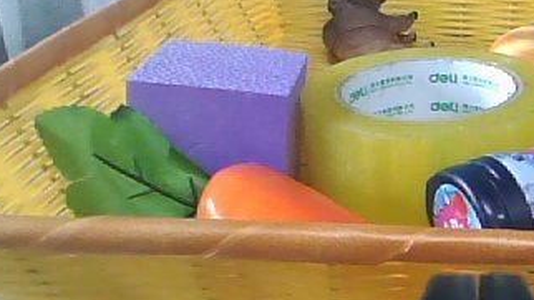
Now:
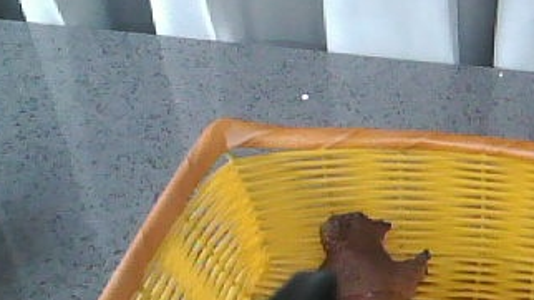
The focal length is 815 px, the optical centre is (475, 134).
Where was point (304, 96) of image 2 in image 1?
hidden
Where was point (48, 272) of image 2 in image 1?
hidden
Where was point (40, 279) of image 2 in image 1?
hidden
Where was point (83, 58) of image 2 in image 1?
out of view
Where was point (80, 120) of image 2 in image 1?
hidden
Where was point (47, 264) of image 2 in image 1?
hidden
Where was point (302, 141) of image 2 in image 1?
out of view
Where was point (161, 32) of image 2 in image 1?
out of view
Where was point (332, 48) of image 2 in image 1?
out of view
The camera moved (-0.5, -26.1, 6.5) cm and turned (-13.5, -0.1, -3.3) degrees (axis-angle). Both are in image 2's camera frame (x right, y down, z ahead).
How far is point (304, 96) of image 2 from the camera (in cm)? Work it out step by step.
Match in image 1: hidden, so can't triangulate
Estimated depth ≈ 60.1 cm
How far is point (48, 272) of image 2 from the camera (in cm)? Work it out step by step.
Match in image 1: hidden, so can't triangulate
Estimated depth ≈ 45.8 cm
